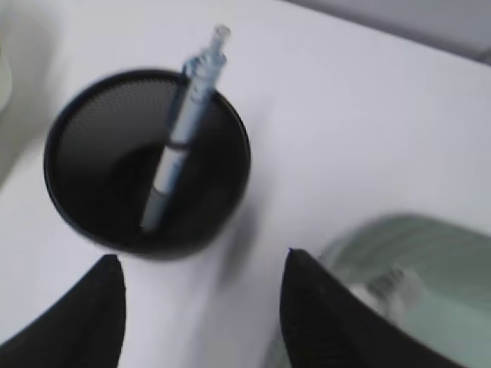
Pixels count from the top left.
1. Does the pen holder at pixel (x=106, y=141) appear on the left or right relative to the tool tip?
left
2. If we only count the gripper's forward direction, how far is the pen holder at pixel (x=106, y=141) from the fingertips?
roughly 0.092 metres
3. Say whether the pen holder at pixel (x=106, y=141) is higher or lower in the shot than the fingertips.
higher
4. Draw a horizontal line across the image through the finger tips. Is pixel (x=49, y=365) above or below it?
below
